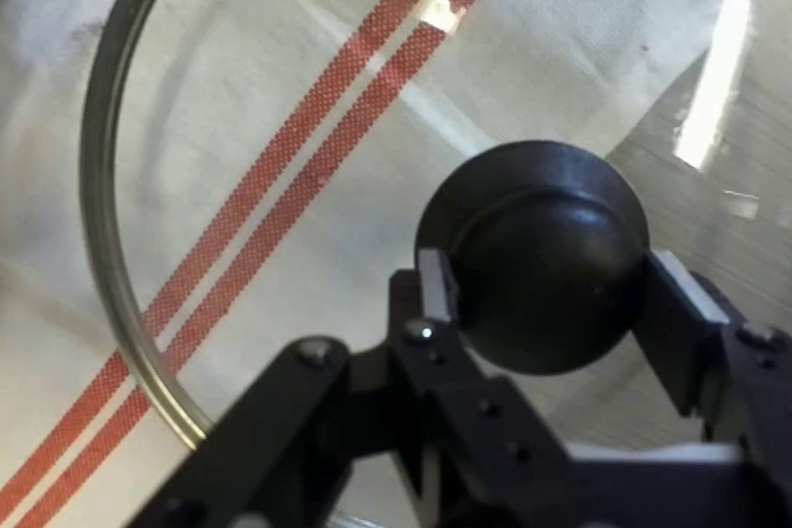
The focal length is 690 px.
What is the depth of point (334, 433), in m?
0.115
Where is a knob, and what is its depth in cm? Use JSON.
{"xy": [535, 249], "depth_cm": 15.8}
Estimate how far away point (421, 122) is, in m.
0.241
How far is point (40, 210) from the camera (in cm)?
25.0
